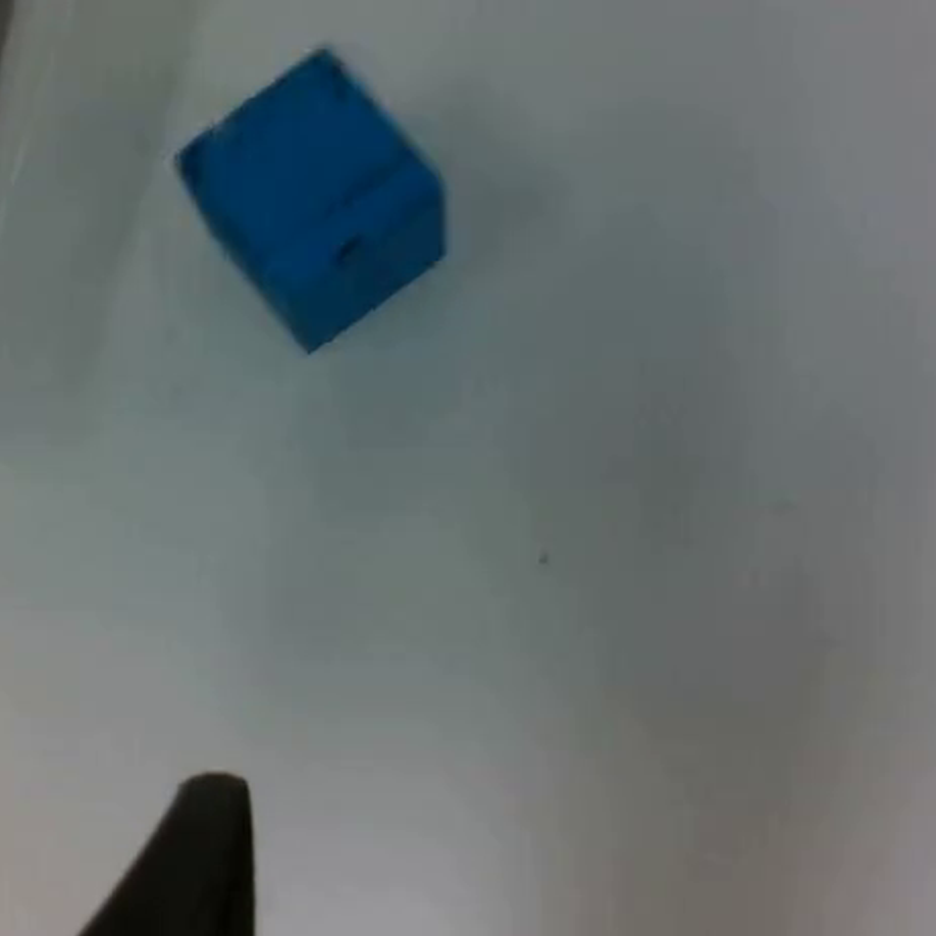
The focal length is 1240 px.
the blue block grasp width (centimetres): 5
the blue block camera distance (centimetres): 30
